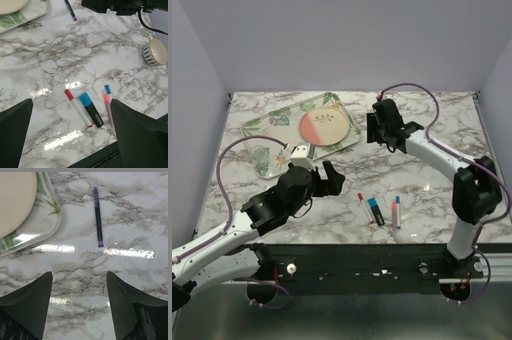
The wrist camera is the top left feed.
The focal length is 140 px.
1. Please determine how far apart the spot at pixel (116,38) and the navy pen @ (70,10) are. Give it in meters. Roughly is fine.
Just about 0.20 meters.
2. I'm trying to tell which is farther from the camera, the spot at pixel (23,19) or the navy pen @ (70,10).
Farther: the navy pen @ (70,10)
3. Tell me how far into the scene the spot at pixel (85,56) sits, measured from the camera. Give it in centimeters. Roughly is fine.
Estimated at 43 centimeters.
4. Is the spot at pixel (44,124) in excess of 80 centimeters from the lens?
No
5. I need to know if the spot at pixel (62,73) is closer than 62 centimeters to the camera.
Yes
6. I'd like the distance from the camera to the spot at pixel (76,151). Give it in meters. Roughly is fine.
I'd say 0.35 meters.
